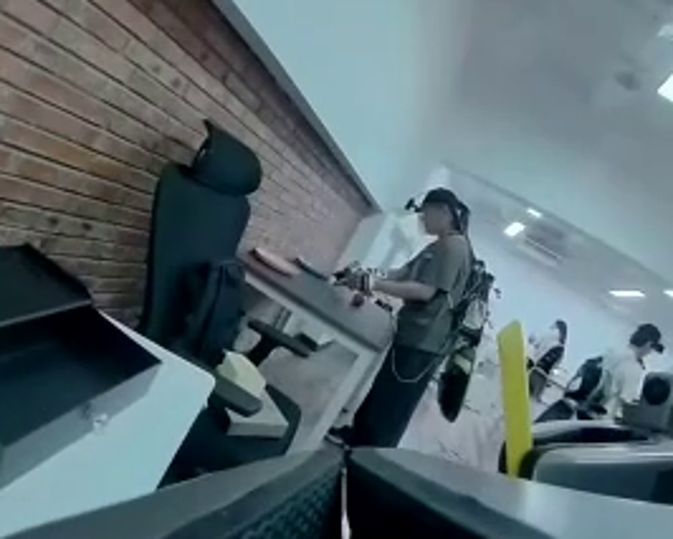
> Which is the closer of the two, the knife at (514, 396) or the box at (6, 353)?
The knife.
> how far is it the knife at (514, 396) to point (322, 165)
About 6.7 ft.
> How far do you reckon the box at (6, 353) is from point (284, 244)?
About 6.0 ft.
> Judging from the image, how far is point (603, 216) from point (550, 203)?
About 1.6 ft.
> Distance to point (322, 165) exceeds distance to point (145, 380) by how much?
About 5.5 ft.
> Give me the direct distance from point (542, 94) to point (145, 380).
About 12.4 ft.
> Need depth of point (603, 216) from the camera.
About 9.7 ft.
